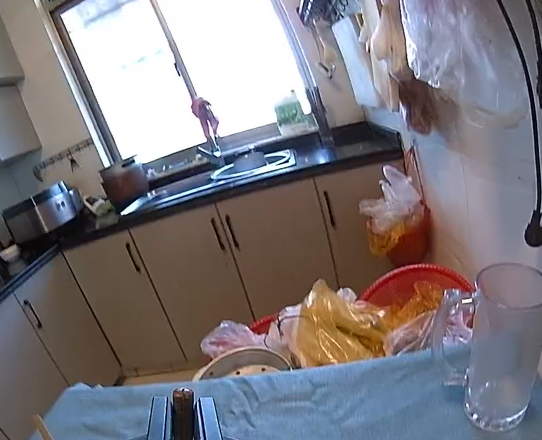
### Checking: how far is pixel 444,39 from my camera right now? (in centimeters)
45.9 cm.

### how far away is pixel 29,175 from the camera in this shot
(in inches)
74.5 in.

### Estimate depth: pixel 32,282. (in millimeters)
1225 mm.

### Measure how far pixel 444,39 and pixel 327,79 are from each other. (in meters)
1.278 m.

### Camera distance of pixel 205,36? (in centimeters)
176.9 cm.

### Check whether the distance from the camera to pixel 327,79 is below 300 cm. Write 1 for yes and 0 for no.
1

